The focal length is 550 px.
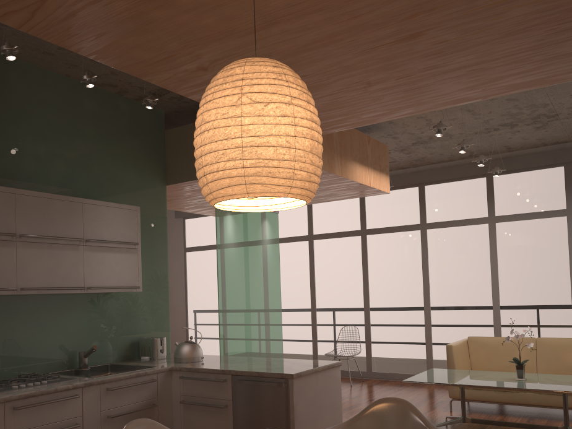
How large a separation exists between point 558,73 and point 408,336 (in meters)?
5.76

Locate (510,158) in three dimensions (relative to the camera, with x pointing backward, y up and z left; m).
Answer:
(-8.06, 0.79, -3.22)

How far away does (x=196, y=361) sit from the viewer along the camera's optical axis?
183 inches

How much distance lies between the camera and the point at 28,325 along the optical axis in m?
4.16

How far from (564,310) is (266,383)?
535cm

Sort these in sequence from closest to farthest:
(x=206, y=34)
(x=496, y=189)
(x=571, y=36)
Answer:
(x=206, y=34)
(x=571, y=36)
(x=496, y=189)

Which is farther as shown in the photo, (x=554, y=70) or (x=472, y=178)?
(x=472, y=178)

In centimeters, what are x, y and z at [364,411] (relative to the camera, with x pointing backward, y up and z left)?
(-303, -112, -45)

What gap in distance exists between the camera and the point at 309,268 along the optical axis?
9.71 m

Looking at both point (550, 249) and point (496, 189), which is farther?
point (496, 189)

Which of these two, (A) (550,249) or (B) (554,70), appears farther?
(A) (550,249)

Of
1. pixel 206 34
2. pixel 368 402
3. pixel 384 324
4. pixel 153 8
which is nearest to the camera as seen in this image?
pixel 153 8

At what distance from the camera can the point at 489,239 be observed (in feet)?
26.6

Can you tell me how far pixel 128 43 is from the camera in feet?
9.53

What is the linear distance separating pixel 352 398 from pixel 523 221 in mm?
3496

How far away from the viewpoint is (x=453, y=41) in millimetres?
3064

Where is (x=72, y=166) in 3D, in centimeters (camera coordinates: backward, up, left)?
(-471, 41, 184)

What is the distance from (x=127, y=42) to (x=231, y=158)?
1632 mm

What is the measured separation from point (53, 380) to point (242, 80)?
308 centimetres

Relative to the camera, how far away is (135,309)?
5.09m

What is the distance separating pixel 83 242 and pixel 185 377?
134 centimetres

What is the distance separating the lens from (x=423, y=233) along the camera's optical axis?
8.66 metres

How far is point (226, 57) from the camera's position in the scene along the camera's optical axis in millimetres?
3128
